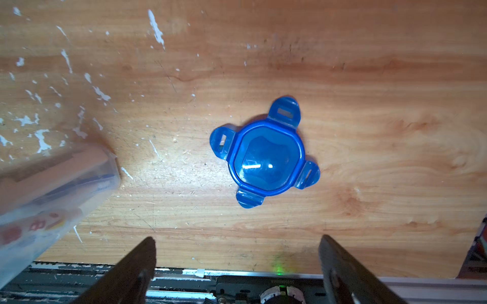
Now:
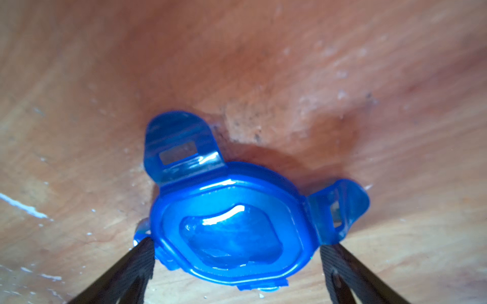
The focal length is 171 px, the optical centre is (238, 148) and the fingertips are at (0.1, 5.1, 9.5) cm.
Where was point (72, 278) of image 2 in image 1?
[119, 103]
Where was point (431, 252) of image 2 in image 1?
[340, 165]
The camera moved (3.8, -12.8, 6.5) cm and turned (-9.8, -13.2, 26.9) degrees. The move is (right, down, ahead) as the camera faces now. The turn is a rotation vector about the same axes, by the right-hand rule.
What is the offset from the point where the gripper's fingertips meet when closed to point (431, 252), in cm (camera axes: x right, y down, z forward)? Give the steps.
Match in image 1: (340, 165)
Lens distortion: small
Corrected for the turn = (340, 165) rotated by (9.8, 13.2, -26.9) degrees = (394, 68)
Shift in y = 68 − 252 = -184 px
Pixels from centre = 68 − 148 = -80 px
Depth = (focal length × move down − pixels from centre × move ahead) ÷ shift = (171 × (-12.8) − (-80) × 6.5) ÷ (-184) = (-2188.8 − (-520)) ÷ (-184) = -1668.8 ÷ (-184) = 9.1 cm
Right of the camera ≈ 10.3 cm
Down from the camera ≈ 5.2 cm
From the fingertips = (right, down, depth) − fingertips = (10.3, 5.2, 9.1) − (0.1, 5.1, 9.5) = (10.2, 0.1, -0.4) cm
Between the fingers? no
